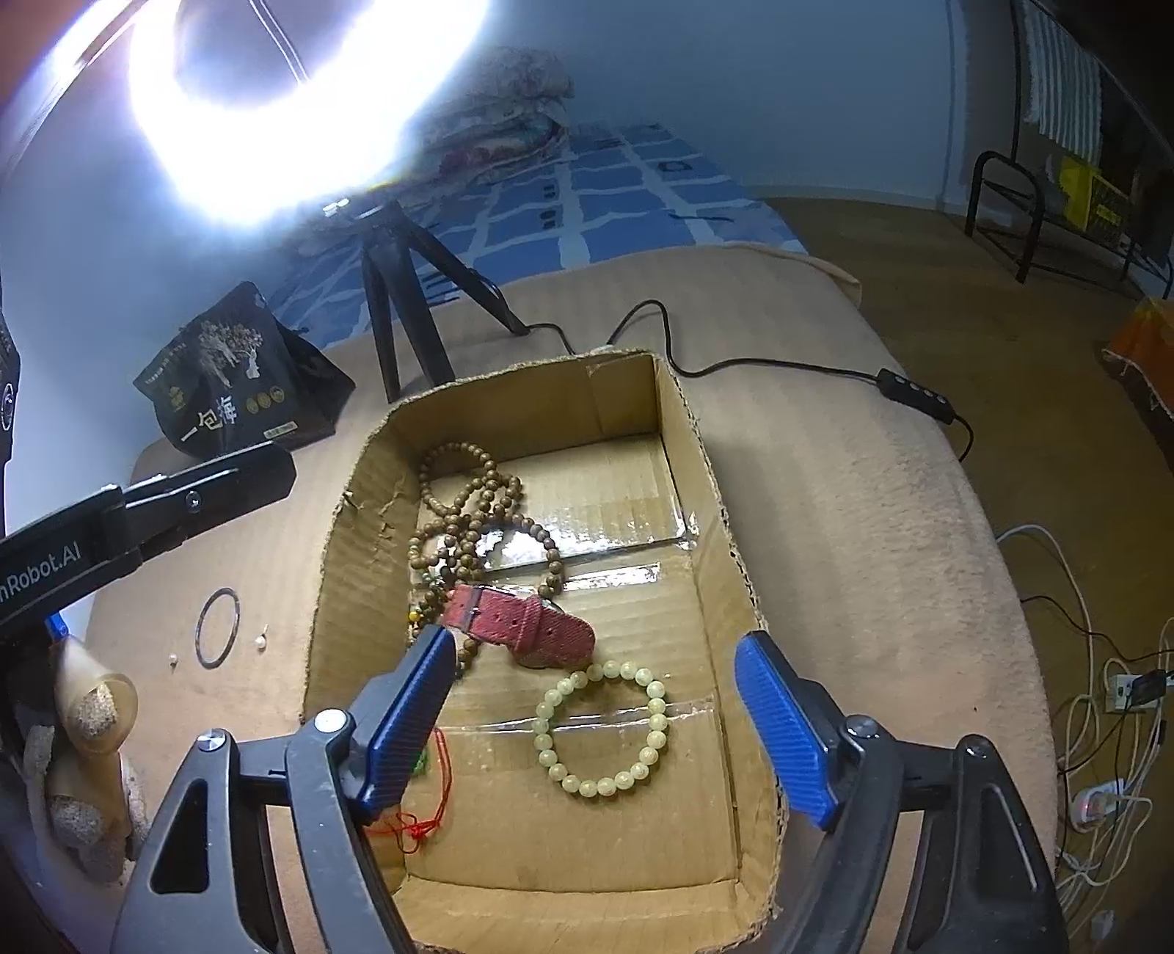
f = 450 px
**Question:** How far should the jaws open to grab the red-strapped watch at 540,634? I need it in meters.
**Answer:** approximately 0.022 meters

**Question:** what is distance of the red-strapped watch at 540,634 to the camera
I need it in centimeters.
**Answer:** approximately 16.4 centimeters

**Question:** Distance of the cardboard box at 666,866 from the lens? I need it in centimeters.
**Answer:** approximately 14.1 centimeters

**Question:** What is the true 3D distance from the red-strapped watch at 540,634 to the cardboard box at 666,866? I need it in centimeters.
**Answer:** approximately 11.4 centimeters

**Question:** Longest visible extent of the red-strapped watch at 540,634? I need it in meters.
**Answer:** approximately 0.063 meters

